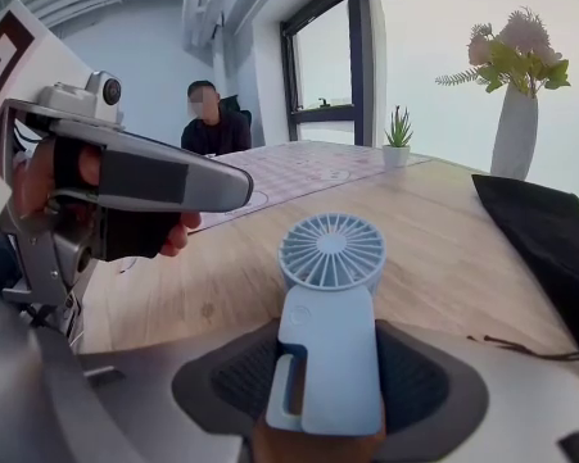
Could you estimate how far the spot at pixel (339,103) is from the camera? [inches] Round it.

47 in.

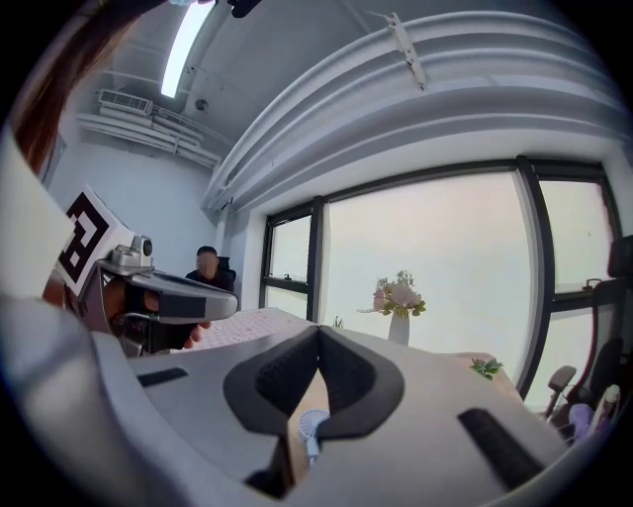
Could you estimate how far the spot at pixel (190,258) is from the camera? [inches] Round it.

76 in.

